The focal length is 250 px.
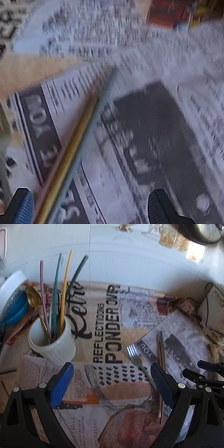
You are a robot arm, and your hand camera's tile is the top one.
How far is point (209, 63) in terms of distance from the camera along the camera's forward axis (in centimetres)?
26.6

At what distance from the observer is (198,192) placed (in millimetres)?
196

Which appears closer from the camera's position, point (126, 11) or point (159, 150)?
point (159, 150)

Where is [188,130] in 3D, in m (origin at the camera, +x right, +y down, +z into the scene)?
(0.070, 0.016, 0.222)

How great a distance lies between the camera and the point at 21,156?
0.21 m

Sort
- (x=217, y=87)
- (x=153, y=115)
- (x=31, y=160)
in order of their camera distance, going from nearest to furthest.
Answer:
(x=31, y=160), (x=153, y=115), (x=217, y=87)

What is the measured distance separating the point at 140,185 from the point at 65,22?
20.9 centimetres

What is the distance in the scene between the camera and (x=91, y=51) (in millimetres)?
270

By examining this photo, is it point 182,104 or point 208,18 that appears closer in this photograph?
point 182,104

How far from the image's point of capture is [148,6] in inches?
12.31

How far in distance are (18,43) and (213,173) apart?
25.2 cm

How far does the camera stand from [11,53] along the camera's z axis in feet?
0.89

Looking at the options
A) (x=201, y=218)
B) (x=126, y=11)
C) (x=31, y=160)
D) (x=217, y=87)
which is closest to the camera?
(x=201, y=218)

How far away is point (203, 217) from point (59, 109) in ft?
0.53

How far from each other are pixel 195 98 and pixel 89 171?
12.3cm

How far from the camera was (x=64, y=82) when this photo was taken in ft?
0.82

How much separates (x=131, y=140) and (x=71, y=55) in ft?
0.38

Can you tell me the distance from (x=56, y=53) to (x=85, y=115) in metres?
0.09

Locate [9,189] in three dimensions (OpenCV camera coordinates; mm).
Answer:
(-85, 64, 192)

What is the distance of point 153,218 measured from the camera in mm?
110

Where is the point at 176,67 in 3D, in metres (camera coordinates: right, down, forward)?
(0.069, -0.048, 0.261)

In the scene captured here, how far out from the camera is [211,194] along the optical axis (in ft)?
0.64

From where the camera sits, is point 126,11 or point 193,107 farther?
point 126,11
